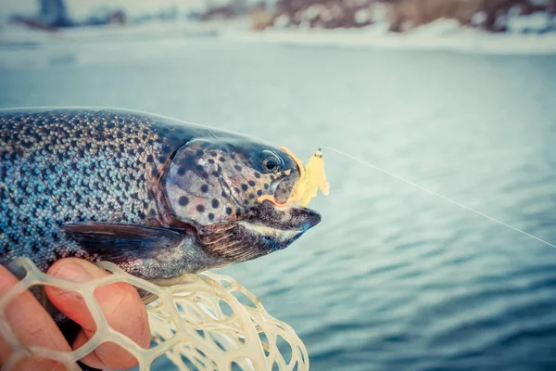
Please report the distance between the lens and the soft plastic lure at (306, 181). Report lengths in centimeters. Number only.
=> 38.6
